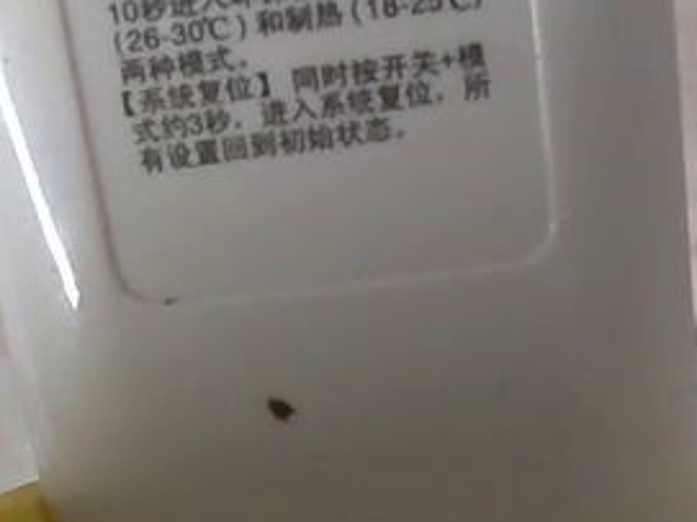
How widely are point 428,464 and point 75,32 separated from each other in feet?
0.130

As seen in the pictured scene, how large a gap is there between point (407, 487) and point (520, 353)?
0.013 m

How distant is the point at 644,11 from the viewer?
0.069 metres

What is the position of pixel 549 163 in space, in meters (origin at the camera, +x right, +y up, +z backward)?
(0.014, 0.007, -0.069)

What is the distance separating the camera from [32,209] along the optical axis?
0.242ft

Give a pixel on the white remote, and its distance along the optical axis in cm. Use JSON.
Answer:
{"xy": [317, 60], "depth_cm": 6.8}

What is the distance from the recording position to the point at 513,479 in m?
0.076

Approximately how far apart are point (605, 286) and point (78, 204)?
38mm

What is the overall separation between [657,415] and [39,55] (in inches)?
2.05

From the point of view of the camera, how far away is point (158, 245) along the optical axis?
73 mm

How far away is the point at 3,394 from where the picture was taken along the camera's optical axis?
0.306 meters

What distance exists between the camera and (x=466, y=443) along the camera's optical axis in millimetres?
75

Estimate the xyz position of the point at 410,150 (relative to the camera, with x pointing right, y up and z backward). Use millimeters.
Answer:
(4, 8, -69)

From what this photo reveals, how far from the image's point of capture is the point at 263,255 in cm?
7.2

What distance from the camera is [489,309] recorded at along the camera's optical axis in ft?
0.237
